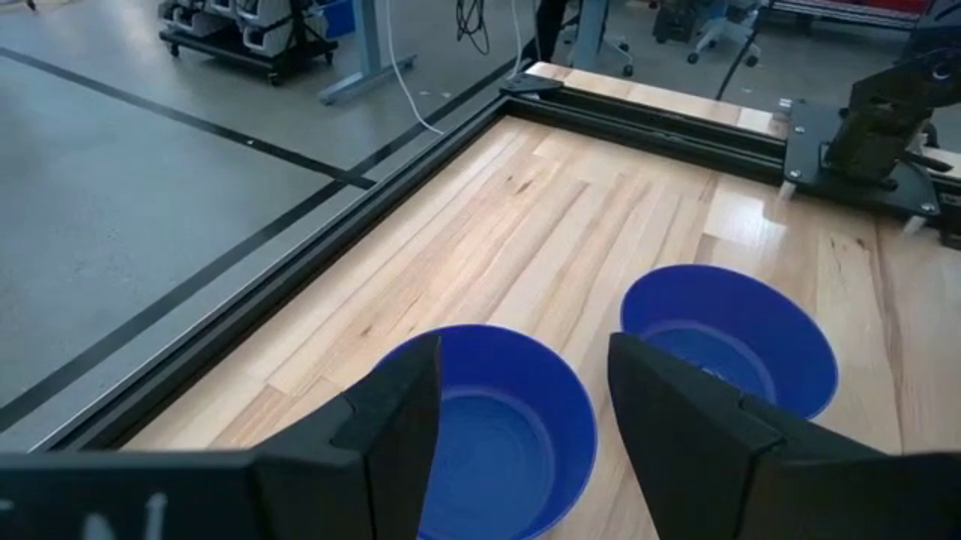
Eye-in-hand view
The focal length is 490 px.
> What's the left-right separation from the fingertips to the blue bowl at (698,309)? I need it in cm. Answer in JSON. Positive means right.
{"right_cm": 13.6}
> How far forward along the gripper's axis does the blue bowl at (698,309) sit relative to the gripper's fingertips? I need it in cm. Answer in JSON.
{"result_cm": 20.9}
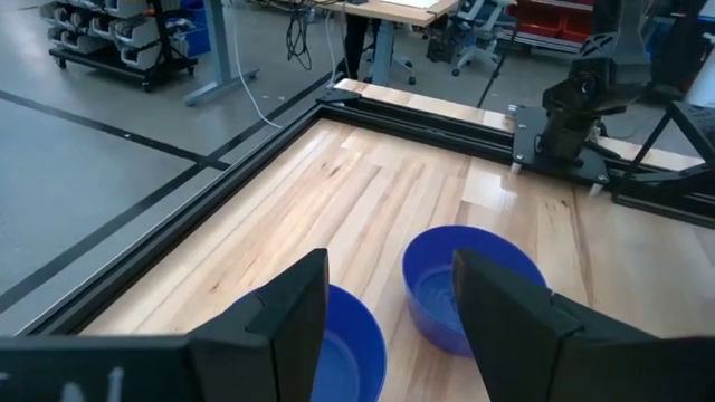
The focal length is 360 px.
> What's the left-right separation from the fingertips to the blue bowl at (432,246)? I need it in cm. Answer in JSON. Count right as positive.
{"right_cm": 5.7}
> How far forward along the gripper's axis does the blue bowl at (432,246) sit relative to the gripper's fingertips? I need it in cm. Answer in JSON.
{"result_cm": 21.1}
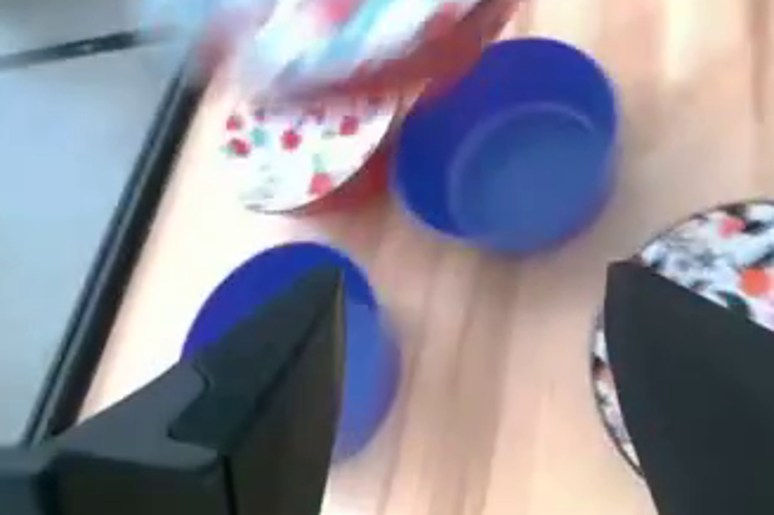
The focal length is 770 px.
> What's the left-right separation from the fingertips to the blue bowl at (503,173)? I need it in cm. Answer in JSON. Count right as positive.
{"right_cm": 3.9}
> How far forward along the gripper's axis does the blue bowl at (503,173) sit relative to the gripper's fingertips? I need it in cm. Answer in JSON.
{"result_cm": 30.1}
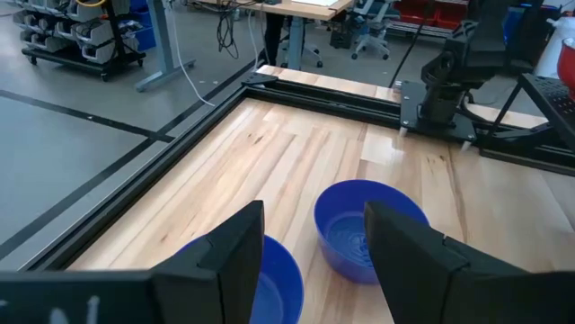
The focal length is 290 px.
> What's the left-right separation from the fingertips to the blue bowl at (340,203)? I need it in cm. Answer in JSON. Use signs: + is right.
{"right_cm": 4.9}
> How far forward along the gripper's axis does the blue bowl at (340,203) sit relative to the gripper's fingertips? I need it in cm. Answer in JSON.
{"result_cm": 21.5}
